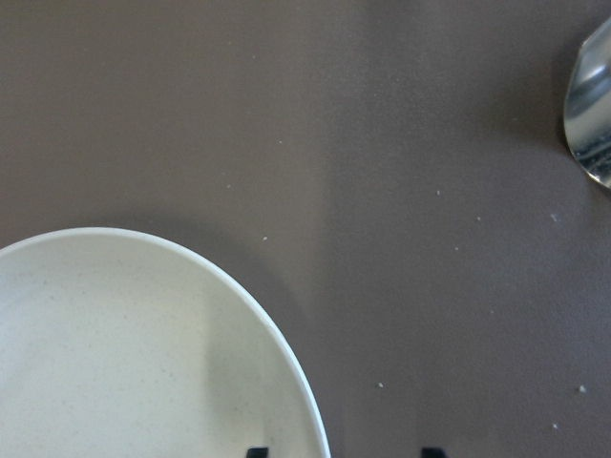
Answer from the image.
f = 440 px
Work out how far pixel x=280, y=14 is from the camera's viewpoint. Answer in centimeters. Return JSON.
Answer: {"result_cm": 21.2}
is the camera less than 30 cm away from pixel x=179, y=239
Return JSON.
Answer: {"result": true}
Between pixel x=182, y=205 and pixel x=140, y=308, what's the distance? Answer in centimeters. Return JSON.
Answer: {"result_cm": 4.8}
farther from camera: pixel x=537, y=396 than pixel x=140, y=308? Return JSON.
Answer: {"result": false}
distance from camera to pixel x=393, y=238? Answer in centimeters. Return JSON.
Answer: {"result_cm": 17.8}
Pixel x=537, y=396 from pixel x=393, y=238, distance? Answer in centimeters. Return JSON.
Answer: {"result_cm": 7.6}
